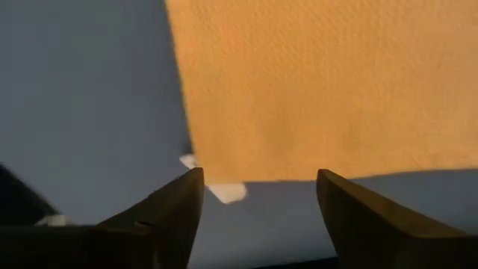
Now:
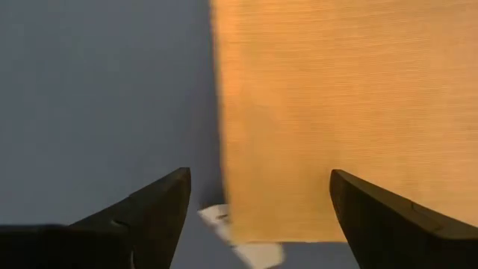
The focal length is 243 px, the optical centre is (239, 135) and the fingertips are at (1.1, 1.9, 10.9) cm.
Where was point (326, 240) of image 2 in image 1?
[283, 179]
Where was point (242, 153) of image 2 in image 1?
[203, 111]
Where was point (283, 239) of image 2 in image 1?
[247, 180]
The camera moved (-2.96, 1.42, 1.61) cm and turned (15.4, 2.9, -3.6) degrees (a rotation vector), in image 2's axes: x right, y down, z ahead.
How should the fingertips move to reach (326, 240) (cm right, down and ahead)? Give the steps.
In image 1: (283, 179)
Lens distortion: small
With the camera's turn undone = (283, 179) rotated by (-15.4, -2.9, 3.6) degrees = (269, 254)
Disparity in x = 269 − 326 = -57 px
Pixels from centre = 269 − 239 = 30 px
Depth = (focal length × move right − pixels from centre × move ahead) / disparity = (243 × (-2.96) − 30 × 1.61) / (-57) = (-719.28 − 48.3) / (-57) = -767.58 / (-57) = 13.5 cm
Right of the camera = (x − centre x) × depth / focal length = (326 − 239) × 13.5 / 243 = 4.8 cm
Down from the camera = (y − centre y) × depth / focal length = (240 − 135) × 13.5 / 243 = 5.8 cm
From the fingertips = (right, down, depth) − fingertips = (4.8, 5.8, 13.5) − (1.1, 1.9, 10.9) = (3.7, 3.9, 2.6) cm
Between the fingers? no
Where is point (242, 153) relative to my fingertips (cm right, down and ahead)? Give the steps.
In image 1: (203, 111)
Lens distortion: small
With the camera's turn undone = (203, 111) rotated by (-15.4, -2.9, 3.6) degrees = (189, 174)
Disparity in x = 189 − 242 = -53 px
Pixels from centre = 189 − 239 = -50 px
Depth = (focal length × move right − pixels from centre × move ahead) / disparity = (243 × (-2.96) − (-50) × 1.61) / (-53) = (-719.28 − (-80.5)) / (-53) = -638.78 / (-53) = 12.1 cm
Right of the camera = (x − centre x) × depth / focal length = (242 − 239) × 12.1 / 243 = 0.1 cm
Down from the camera = (y − centre y) × depth / focal length = (153 − 135) × 12.1 / 243 = 0.9 cm
From the fingertips = (right, down, depth) − fingertips = (0.1, 0.9, 12.1) − (1.1, 1.9, 10.9) = (-1.0, -1.0, 1.2) cm
Between the fingers? maybe
